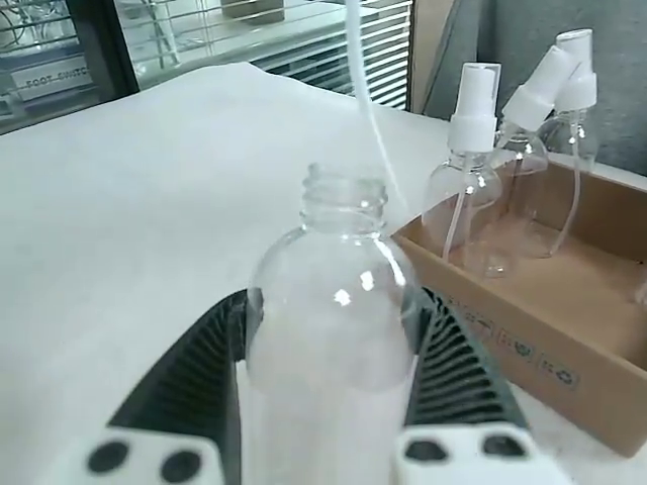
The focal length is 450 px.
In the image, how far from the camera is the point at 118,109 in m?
0.633

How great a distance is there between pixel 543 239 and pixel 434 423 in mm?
292

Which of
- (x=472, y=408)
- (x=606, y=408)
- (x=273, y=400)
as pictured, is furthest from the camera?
(x=606, y=408)

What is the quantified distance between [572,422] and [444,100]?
1.388ft

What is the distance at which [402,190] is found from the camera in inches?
17.49

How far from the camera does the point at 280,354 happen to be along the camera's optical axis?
11.5 centimetres

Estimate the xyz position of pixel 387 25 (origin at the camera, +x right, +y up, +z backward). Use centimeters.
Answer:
(12.7, 50.6, -106.6)

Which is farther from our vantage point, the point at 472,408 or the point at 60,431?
the point at 60,431

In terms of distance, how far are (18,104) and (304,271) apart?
24.90 inches

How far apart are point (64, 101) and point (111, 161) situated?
0.176 m

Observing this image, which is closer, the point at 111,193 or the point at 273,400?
the point at 273,400

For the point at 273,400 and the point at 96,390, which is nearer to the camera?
the point at 273,400

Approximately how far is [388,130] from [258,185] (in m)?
0.192

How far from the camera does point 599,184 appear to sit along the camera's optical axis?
0.311 m

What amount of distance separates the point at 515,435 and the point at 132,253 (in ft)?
1.166

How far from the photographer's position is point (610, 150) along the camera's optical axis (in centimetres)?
42.3

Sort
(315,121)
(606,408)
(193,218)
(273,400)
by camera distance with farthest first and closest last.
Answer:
(315,121), (193,218), (606,408), (273,400)

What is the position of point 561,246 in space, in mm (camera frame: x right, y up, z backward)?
(171, -2, -342)

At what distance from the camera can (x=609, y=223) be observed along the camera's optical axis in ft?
1.044

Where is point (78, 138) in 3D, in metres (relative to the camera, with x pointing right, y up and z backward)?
(-0.308, 0.126, -0.553)

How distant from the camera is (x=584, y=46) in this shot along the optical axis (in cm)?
22.9

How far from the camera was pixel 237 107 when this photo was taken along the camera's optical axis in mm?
639

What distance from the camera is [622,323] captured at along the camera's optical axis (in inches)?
11.73
